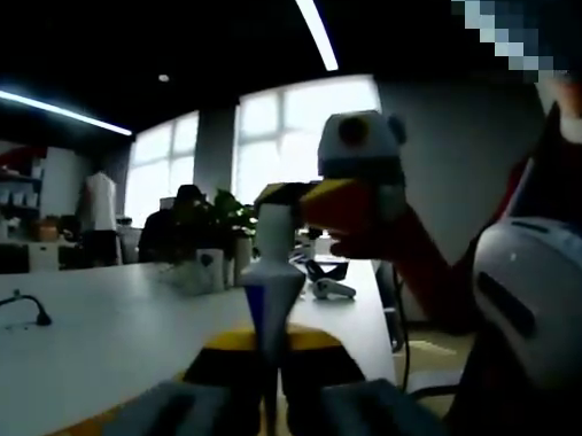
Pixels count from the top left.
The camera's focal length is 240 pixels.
(1) Please tell me the depth of the spot at pixel (161, 149) as seen from the camera. Use feet.
Solution: 12.0 feet.
(2) Please tell me the depth of the cap at (274, 213) as seen from the camera. Use feet.
Solution: 0.3 feet.
(3) Please tell me the depth of the spot at pixel (339, 138) as seen from the camera. Use feet.
Solution: 0.6 feet.
(4) Please tell me the depth of the spot at pixel (374, 318) as seen from the camera. Use feet.
Solution: 1.6 feet.
(5) Please tell me the depth of the spot at pixel (90, 312) as seen from the camera. Use feet.
Solution: 1.2 feet.
(6) Please tell me the depth of the spot at pixel (295, 109) as seen from the camera. Use feet.
Solution: 9.3 feet.
